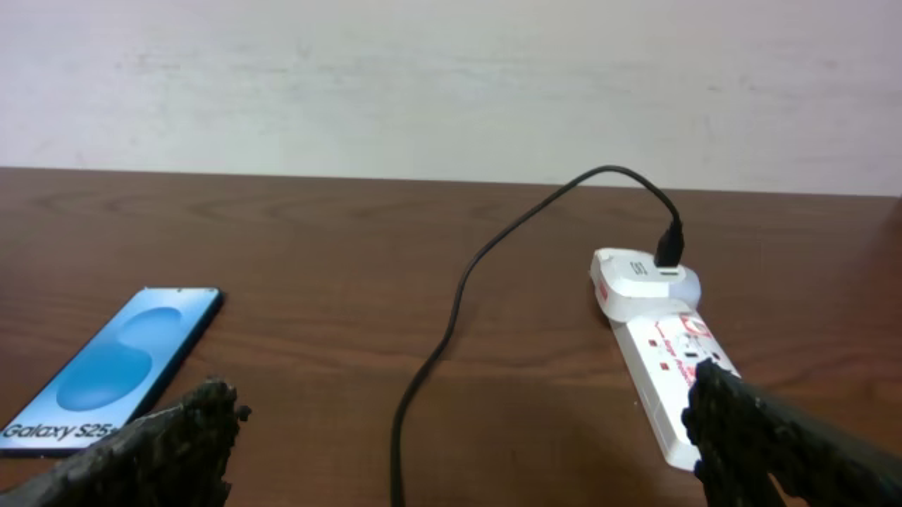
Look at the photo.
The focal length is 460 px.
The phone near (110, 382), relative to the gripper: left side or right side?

left

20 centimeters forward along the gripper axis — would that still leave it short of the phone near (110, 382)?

no

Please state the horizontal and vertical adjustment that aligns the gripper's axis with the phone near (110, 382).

22.3 centimeters left, 13.2 centimeters down

